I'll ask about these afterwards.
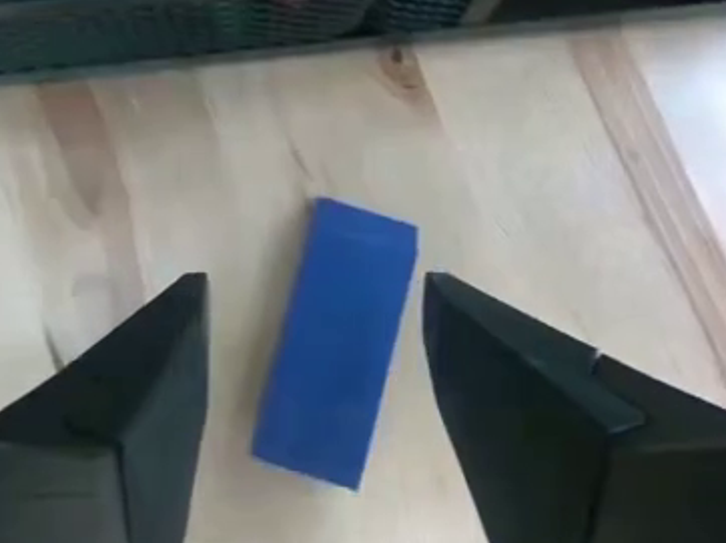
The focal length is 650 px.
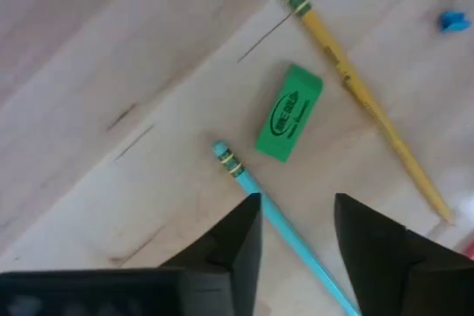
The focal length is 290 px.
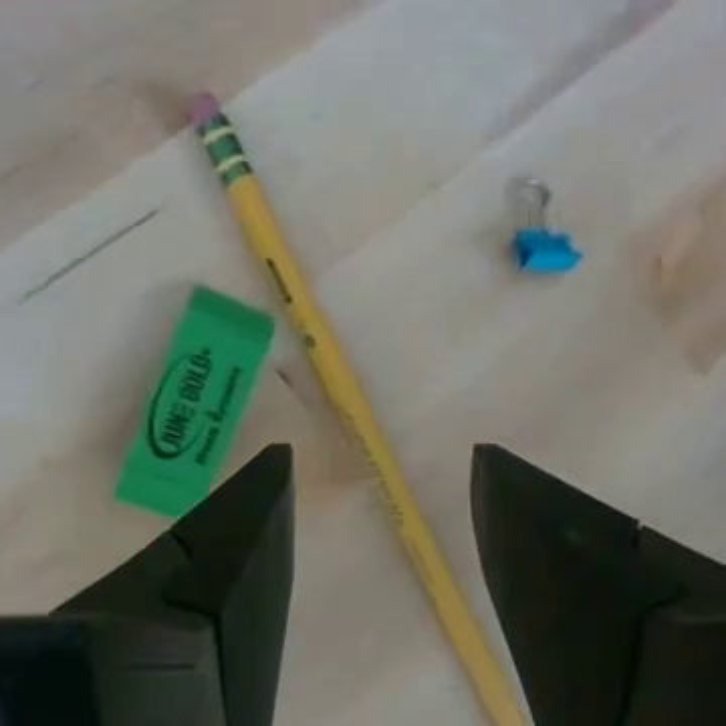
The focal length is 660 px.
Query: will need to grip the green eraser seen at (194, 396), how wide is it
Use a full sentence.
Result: To grasp the green eraser seen at (194, 396), the gripper must open about 1.9 centimeters.
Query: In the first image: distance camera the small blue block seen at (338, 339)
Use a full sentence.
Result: The small blue block seen at (338, 339) lies at roughly 11.7 centimeters from the camera.
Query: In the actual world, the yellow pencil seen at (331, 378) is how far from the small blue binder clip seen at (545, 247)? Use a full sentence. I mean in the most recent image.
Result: The distance of the yellow pencil seen at (331, 378) from the small blue binder clip seen at (545, 247) is about 6.3 centimeters.
